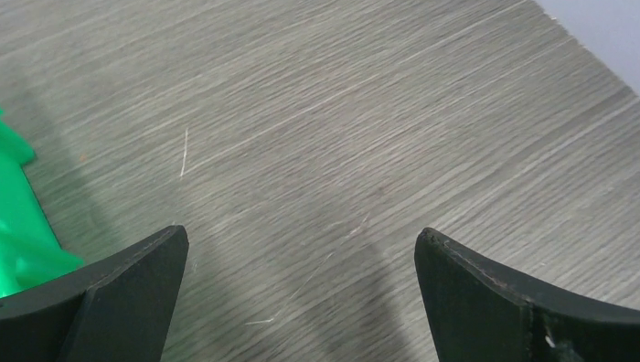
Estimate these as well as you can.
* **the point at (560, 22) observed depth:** 26 cm.
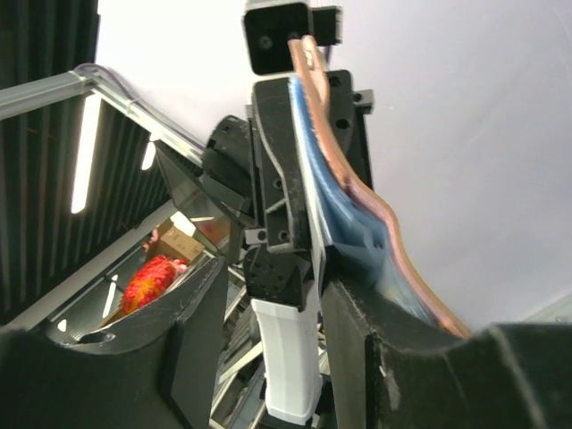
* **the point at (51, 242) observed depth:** 325 cm.
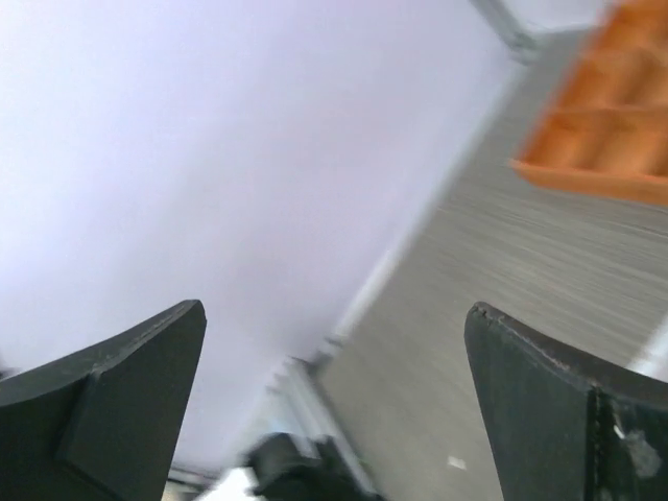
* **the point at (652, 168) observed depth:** 46 cm.
